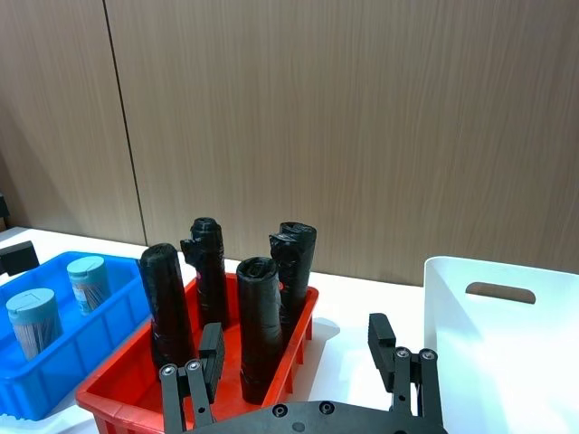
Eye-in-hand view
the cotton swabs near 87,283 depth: 20 inches.
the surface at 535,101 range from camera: 18 inches.
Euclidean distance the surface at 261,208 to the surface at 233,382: 12 inches.
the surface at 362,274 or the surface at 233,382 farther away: The surface at 362,274.
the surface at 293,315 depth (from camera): 17 inches.
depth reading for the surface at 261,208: 25 inches.
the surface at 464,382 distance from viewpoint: 16 inches.
